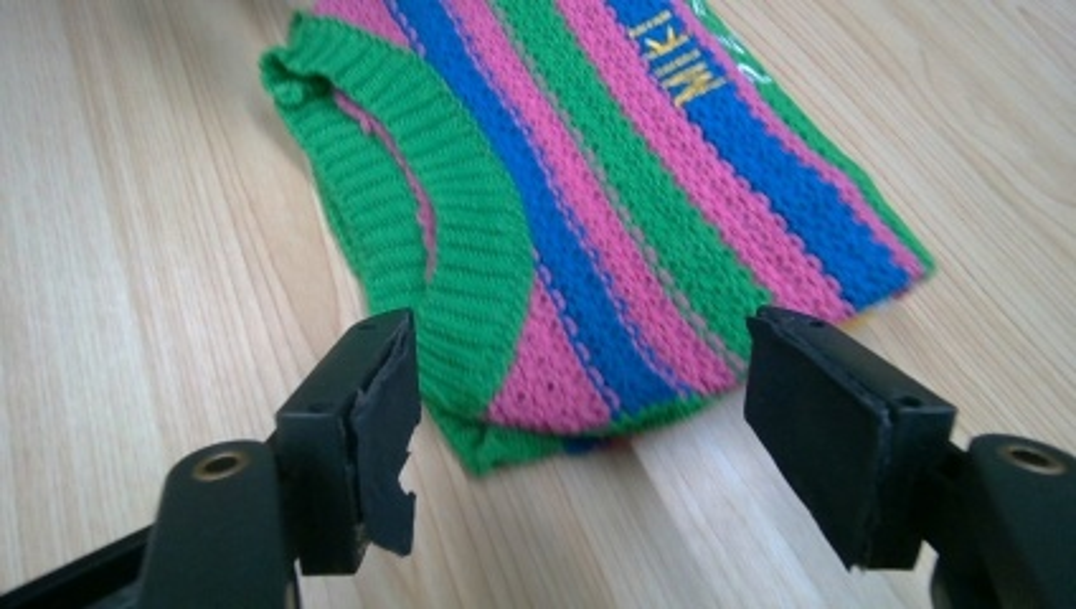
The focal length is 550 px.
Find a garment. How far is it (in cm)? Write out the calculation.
Pixel: (610, 214)
Edge pixels: (364, 287), (755, 62)
Span in pixels = √((755 − 364)² + (287 − 62)²) = 451 px
True span ≈ 12.4 cm
Depth = focal length × true span / span in pixels = 550 × 12.4 / 451 = 15.1 cm
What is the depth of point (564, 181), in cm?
14.4
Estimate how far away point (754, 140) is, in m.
0.144
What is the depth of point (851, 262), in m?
0.132
